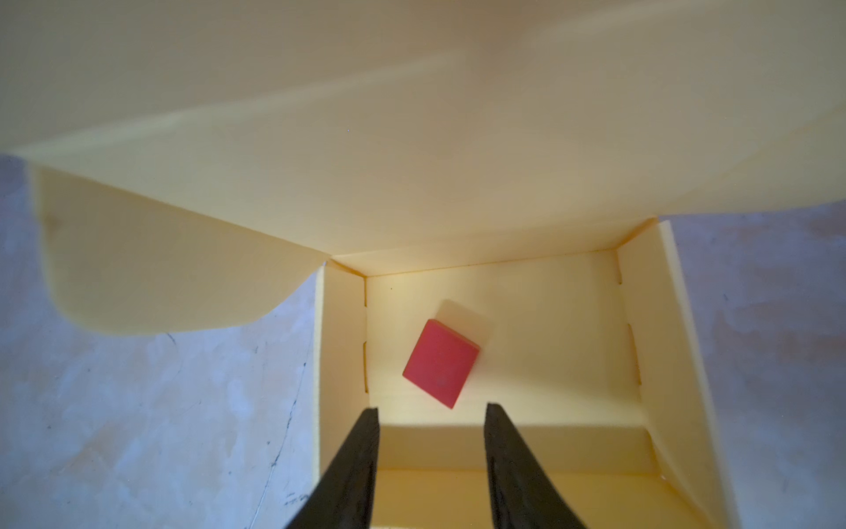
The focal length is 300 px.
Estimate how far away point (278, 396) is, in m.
0.181
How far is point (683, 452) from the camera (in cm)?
11.9
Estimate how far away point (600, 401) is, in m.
0.146
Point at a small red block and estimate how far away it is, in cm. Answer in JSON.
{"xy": [439, 366], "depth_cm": 15.1}
